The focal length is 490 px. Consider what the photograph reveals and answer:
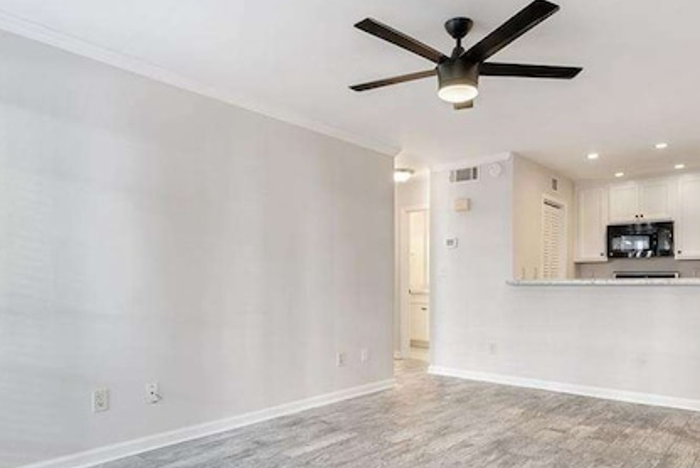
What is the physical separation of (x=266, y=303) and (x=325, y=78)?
1691 mm

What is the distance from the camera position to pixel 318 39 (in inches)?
112

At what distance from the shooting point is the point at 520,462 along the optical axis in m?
2.75

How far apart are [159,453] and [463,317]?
11.4 ft

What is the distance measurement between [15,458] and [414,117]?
3.47 metres

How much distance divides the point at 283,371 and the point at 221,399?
1.90 ft

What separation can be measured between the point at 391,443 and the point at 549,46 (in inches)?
102

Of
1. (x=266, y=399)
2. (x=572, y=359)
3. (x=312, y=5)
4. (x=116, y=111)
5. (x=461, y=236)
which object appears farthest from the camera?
(x=461, y=236)

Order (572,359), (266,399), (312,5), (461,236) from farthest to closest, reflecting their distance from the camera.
(461,236) → (572,359) → (266,399) → (312,5)

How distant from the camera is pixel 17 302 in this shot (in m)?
2.66

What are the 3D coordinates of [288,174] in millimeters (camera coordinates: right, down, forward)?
(-482, -465, 4067)

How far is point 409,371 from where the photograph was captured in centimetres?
567

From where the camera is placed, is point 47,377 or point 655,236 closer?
point 47,377

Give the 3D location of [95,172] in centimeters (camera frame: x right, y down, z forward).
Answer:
(-147, -34, 301)

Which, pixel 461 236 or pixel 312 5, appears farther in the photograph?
pixel 461 236

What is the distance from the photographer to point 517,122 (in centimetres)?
418

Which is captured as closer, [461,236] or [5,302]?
[5,302]

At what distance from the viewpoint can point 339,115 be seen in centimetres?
409

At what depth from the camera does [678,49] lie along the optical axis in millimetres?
2831

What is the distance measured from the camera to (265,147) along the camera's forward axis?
391 centimetres

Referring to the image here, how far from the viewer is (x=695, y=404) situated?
383 centimetres

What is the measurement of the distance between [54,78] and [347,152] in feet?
7.65

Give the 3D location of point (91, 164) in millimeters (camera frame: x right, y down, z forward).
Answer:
(-1484, -389, 2998)
